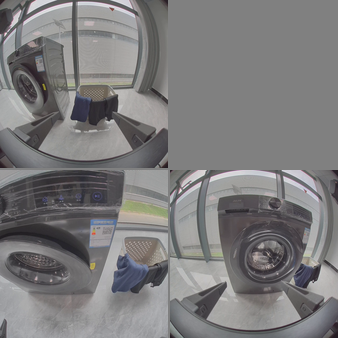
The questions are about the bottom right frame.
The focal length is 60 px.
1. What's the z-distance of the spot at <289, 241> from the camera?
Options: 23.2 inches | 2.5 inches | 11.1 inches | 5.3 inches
11.1 inches
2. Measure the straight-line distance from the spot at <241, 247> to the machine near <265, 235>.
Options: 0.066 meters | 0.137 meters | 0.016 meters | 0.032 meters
0.137 meters
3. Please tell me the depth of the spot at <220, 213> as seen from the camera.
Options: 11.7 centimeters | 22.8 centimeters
22.8 centimeters
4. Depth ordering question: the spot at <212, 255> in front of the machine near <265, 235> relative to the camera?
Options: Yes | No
No
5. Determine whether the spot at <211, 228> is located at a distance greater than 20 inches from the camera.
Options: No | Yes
Yes
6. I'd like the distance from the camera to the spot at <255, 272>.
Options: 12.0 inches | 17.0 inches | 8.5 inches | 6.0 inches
17.0 inches
